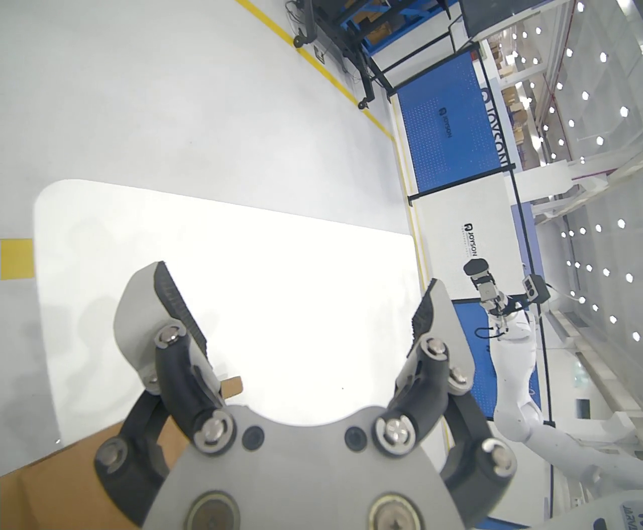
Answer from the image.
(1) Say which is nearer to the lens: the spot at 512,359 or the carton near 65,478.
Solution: The carton near 65,478 is nearer.
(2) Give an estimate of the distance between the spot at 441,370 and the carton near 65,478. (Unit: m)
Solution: Just about 0.251 meters.
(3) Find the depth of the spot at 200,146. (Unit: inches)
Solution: Somewhere near 38.1 inches.
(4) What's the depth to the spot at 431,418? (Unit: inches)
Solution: I'd estimate 2.6 inches.
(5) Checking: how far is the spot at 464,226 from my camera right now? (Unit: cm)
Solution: About 295.3 centimeters from the camera.
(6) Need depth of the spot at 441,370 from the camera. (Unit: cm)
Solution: Looks like 7.8 centimeters.
